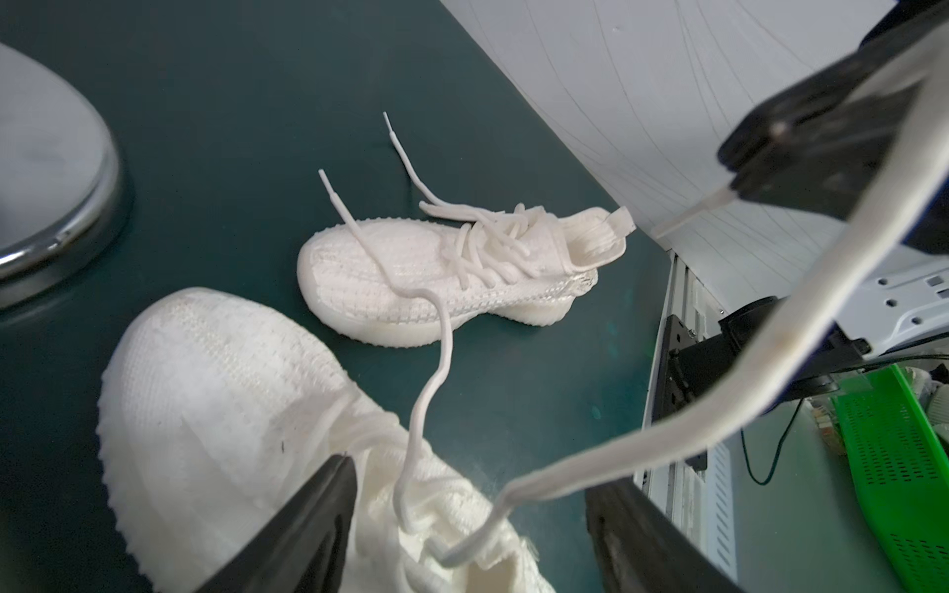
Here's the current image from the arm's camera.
whats the distance gripper tips -> the shoe at column 232, row 402
Report lengths in mm.
About 98 mm.

